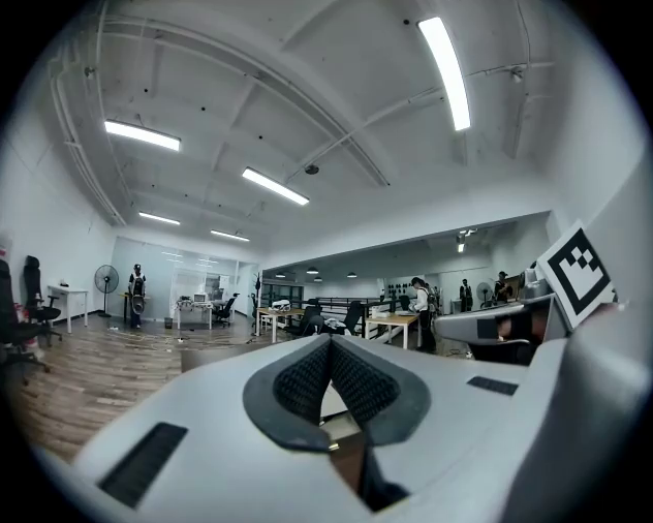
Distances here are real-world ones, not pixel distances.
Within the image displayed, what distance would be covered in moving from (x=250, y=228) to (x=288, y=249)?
1869 mm

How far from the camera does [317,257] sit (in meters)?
3.898

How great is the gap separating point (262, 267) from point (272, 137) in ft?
14.595

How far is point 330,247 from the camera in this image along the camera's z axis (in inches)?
142.23

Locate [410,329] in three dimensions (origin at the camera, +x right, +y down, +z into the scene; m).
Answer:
(2.564, 2.068, 4.192)

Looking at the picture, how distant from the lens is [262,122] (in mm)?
1776

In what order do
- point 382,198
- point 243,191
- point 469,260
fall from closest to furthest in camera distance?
1. point 382,198
2. point 243,191
3. point 469,260

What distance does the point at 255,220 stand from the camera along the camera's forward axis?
4749mm

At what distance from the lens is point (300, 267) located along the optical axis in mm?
5530

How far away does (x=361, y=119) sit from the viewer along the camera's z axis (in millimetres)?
1682

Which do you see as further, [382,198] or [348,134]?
[382,198]

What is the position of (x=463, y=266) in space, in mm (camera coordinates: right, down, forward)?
(4364, 147, 4028)

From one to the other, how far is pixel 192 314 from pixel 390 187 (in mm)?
6209

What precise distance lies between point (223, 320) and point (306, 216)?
4.309 metres

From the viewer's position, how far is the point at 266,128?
6.194 feet

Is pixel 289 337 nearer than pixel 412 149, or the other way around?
pixel 412 149

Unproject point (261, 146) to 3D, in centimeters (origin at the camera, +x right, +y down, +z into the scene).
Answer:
(-110.7, -197.9, 220.5)

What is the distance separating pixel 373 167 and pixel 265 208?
308.4cm

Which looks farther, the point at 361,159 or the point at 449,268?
the point at 449,268

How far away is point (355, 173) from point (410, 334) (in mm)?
4227

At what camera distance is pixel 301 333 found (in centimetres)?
278.9

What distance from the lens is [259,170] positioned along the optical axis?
9.010 ft

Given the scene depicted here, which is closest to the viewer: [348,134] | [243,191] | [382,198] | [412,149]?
[348,134]
